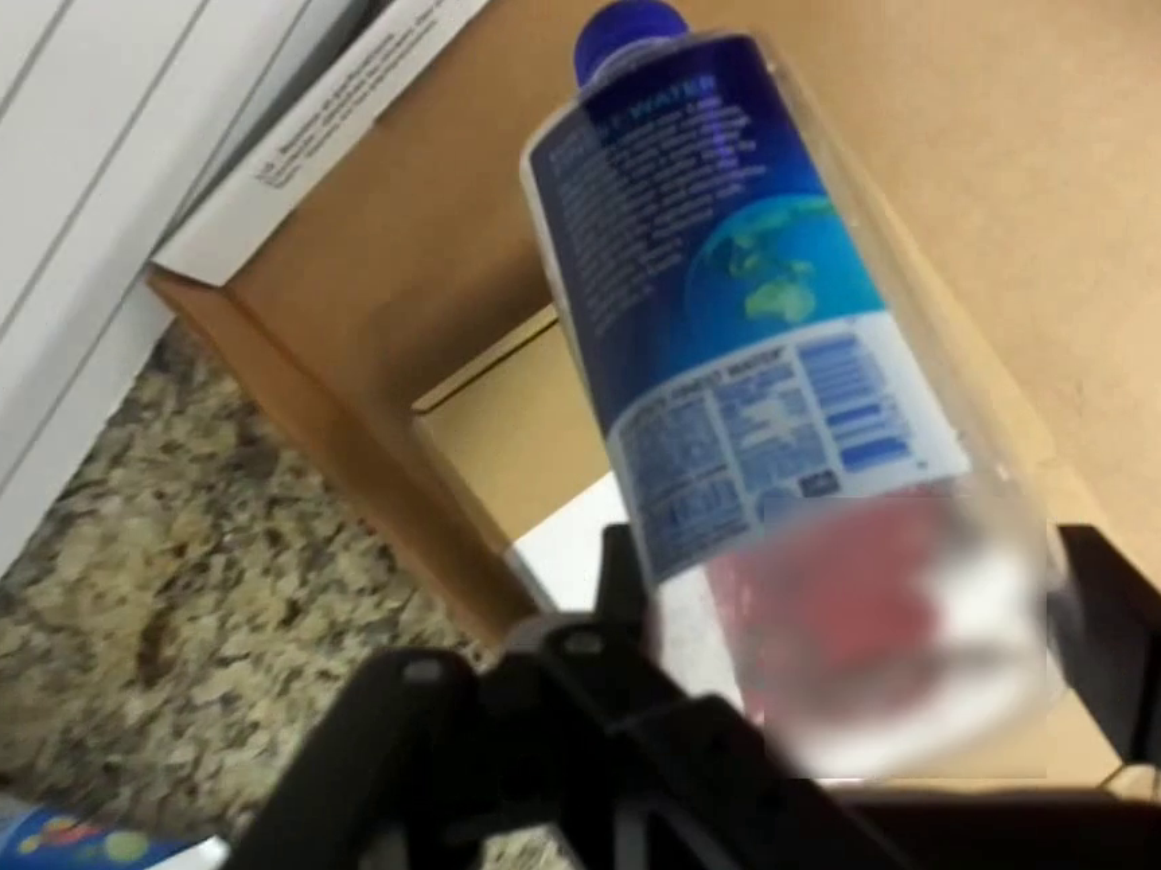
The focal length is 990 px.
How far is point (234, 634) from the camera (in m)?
0.37
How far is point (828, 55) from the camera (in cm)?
34.2
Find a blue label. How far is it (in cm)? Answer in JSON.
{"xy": [762, 398], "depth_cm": 14.2}
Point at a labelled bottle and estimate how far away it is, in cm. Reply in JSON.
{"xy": [852, 562], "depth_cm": 13.6}
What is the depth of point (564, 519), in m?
0.31
